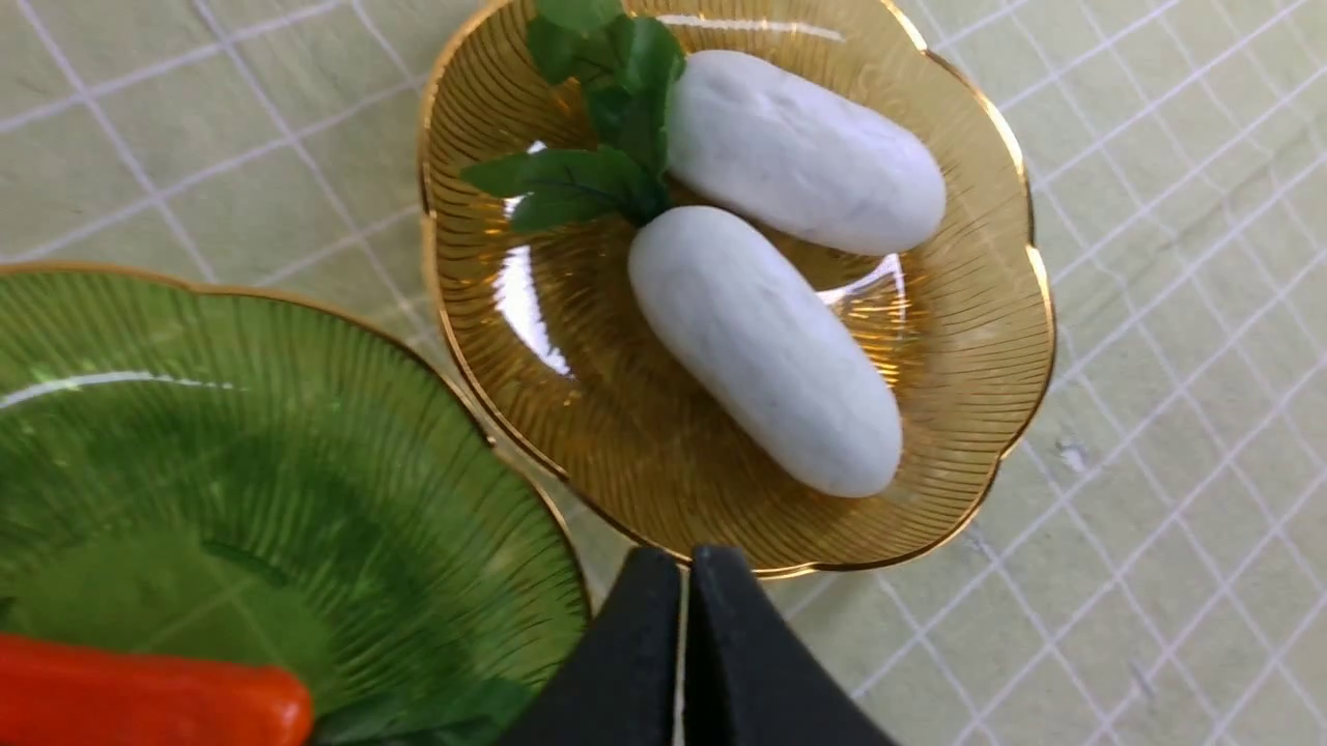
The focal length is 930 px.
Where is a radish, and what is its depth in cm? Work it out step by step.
Pixel: (785, 151)
Edges: (773, 227), (834, 93)
Apparent span = √((834 − 773)² + (227 − 93)²) = 147 px
Actual span ≈ 5.3 cm
Depth = focal length × actual span / apparent span = 930 × 5.3 / 147 = 33.5 cm
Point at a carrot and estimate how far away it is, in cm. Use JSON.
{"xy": [85, 695], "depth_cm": 24.3}
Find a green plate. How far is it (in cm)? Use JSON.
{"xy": [270, 511], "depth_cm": 29.4}
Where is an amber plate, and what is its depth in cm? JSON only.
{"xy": [573, 376], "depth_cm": 33.5}
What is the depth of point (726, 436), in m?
0.353
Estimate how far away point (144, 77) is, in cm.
31.0
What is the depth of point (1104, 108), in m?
0.471
